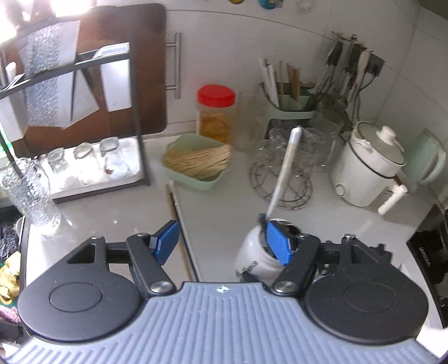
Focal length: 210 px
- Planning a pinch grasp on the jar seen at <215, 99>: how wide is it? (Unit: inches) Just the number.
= 3.4
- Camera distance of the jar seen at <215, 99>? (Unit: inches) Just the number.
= 17.9
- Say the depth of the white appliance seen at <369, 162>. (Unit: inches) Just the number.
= 16.3
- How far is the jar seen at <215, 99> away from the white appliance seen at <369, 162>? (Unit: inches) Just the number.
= 15.5
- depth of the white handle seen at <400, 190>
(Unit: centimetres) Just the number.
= 40.3
